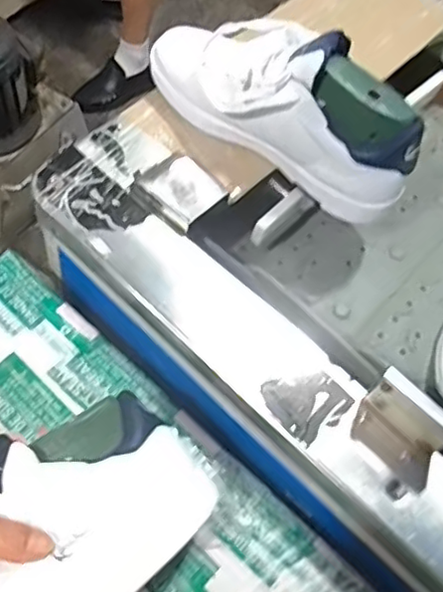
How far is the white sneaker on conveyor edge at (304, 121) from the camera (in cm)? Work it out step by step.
Edge pixels: (162, 33), (404, 190)
Actual size ≈ 26.9 cm
Size in pixels = sqrt((404 - 162)^2 + (190 - 33)^2) = 288 px
Focal length ≈ 620 px
Depth = focal length * actual size / size in pixels = 620 * 26.9 / 288 = 57.9 cm
